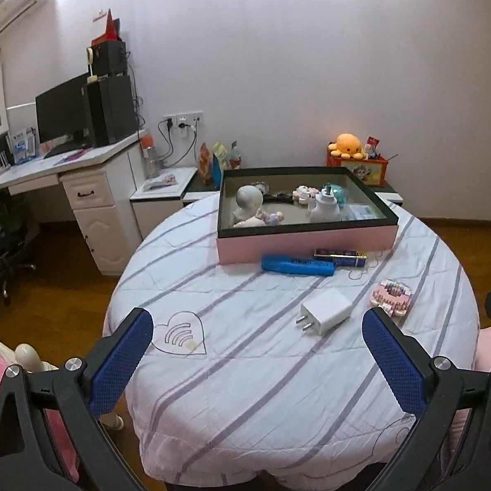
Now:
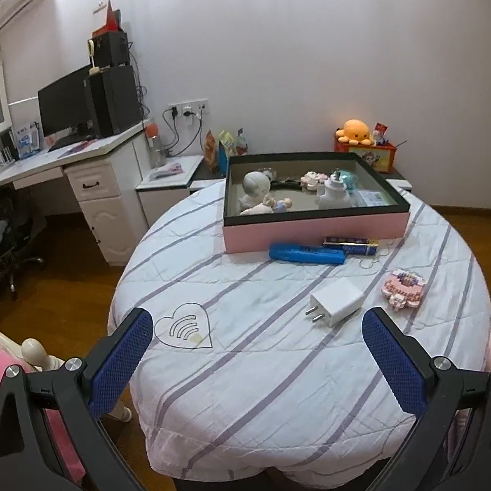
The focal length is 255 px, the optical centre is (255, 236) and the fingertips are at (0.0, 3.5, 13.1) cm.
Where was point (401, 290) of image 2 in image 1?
[389, 299]
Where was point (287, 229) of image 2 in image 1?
[278, 241]
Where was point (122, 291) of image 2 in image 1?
[118, 299]
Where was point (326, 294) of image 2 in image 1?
[316, 303]
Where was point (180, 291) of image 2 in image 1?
[175, 300]
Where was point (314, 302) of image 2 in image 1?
[304, 311]
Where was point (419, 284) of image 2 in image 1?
[406, 294]
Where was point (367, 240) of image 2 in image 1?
[356, 253]
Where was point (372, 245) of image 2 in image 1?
[361, 257]
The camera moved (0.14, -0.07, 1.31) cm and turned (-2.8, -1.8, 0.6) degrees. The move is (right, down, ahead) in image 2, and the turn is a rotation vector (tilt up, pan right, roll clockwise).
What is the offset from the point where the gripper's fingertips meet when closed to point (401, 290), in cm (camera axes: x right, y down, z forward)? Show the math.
Same point in image 1: (389, 299)
Lens distortion: too large to triangulate
Depth by eye ≈ 25.0 cm
Right of the camera ≈ 16.6 cm
Down from the camera ≈ 6.1 cm
From the fingertips = (right, down, depth) − fingertips = (16.6, 6.1, 25.0) − (0.0, 3.5, 13.1) = (16.6, 2.6, 11.9) cm
If I closed now, would that point be between the fingertips? no
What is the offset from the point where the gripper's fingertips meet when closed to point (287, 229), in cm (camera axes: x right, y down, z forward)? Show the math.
Same point in image 1: (278, 241)
Lens distortion: small
With the camera's turn undone = (278, 241) rotated by (2.8, 1.8, -0.6) degrees = (286, 228)
Disparity in x = 286 − 287 = -1 px, too small to triangulate
Depth by eye ≈ 33.5 cm
Right of the camera = (x − centre x) × depth / focal length = (287 − 255) × 33.5 / 255 = 4.2 cm
Down from the camera = (y − centre y) × depth / focal length = (229 − 236) × 33.5 / 255 = -0.9 cm
From the fingertips = (right, down, depth) − fingertips = (4.2, -0.9, 33.5) − (0.0, 3.5, 13.1) = (4.2, -4.4, 20.4) cm
If I closed now, would that point be between the fingertips? no
